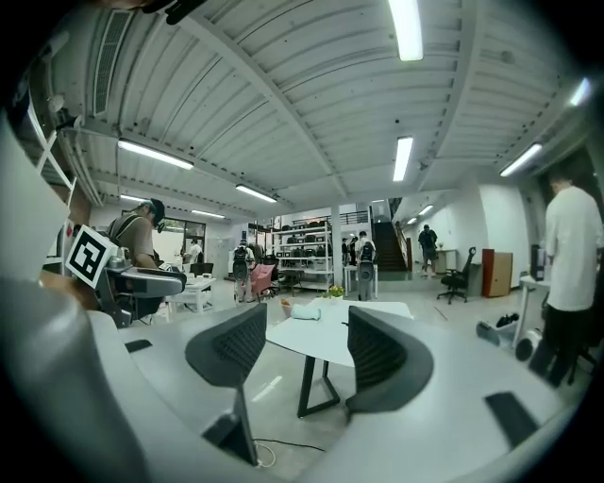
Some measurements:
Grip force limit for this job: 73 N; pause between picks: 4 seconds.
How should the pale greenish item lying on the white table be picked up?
Close the gripper gently around its middle and lift it straight up, since it may be soft.

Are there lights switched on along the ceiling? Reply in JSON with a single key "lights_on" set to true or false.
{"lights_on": true}

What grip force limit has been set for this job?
The grip force limit is set to 73 N.

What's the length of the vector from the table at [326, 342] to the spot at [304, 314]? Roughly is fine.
About 1 ft

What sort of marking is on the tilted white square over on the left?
It carries a bold, blocky black-and-white pattern, like a printed square marker.

